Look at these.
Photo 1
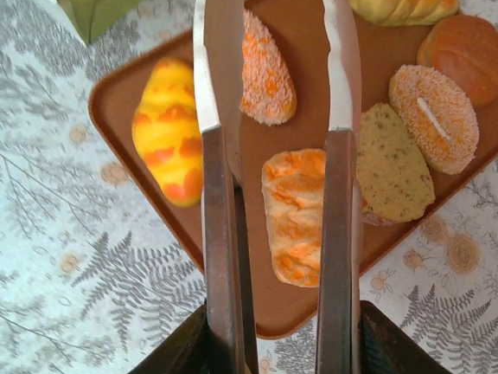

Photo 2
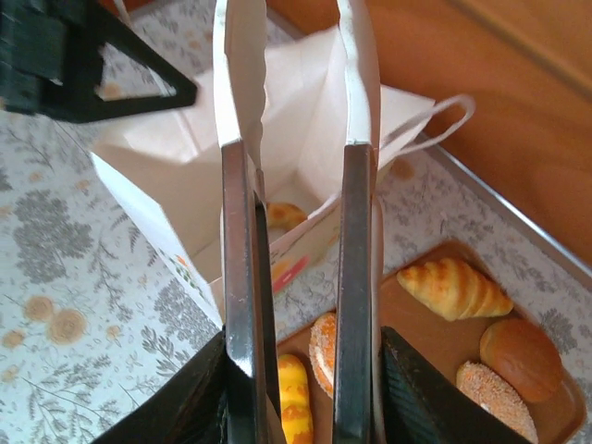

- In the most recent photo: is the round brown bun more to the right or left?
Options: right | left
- right
